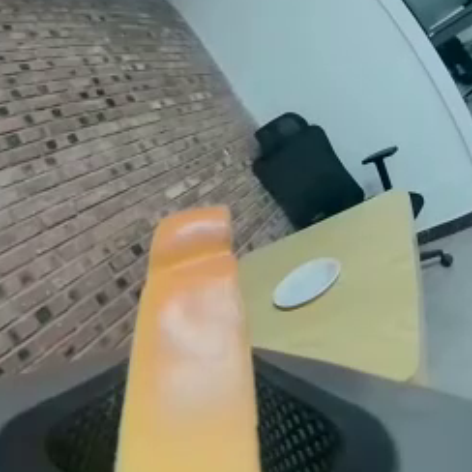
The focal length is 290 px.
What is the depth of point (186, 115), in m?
1.51
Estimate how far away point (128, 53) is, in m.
1.41
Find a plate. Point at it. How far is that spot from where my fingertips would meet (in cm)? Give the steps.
Where the fingertips would meet: at (177, 350), depth ≈ 10.7 cm
Plate: at (314, 279), depth ≈ 56.7 cm
Ahead = object depth − fingertip depth = 56.7 − 10.7 = 46.0 cm
Right of the fingertips ≈ 25.0 cm
Down from the fingertips ≈ 8.2 cm
Distance = √(ahead² + right² + down²) = √(46.0² + 25.0² + 8.2²) = 53.0 cm
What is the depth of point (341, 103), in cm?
160.4
